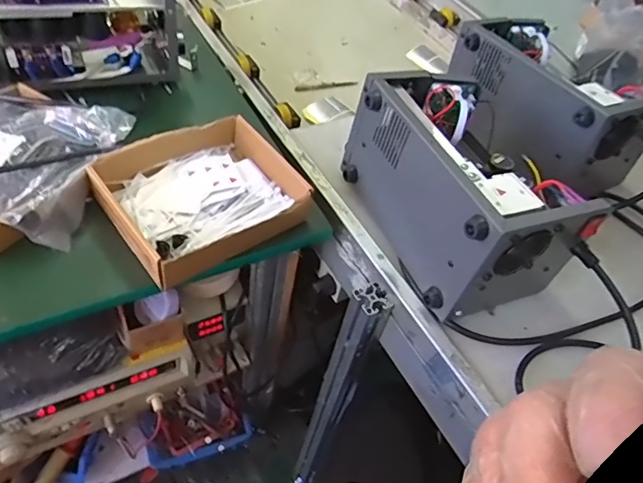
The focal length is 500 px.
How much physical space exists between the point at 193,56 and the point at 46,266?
1.476 feet

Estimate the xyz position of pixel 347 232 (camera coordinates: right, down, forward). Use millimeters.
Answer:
(36, -13, 682)

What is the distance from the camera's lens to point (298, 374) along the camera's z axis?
129.9 centimetres

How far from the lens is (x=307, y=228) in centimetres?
67.2

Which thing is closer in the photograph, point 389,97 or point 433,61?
point 389,97

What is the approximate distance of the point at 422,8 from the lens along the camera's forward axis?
4.164 ft

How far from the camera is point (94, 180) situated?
1.915 feet

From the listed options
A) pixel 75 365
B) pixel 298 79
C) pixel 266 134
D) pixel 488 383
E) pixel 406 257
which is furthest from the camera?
pixel 298 79

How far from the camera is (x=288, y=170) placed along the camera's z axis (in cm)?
65.0

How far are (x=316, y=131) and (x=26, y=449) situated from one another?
2.152 feet

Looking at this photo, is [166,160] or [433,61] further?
[433,61]

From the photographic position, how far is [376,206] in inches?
26.66

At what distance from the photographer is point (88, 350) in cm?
70.8

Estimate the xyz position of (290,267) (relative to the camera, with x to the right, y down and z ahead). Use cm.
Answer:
(-4.6, 3.8, 73.9)

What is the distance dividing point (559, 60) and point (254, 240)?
586mm

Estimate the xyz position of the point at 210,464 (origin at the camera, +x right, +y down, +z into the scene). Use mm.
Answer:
(-259, 521, 1174)

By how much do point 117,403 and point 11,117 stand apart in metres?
0.445

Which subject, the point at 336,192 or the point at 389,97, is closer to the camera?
the point at 389,97

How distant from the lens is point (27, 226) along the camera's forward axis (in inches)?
21.47

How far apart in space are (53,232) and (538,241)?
20.91 inches

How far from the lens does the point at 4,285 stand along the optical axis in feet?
1.825

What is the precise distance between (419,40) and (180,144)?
0.823 m

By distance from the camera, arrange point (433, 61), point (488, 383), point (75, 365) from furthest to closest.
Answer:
point (433, 61) > point (75, 365) > point (488, 383)
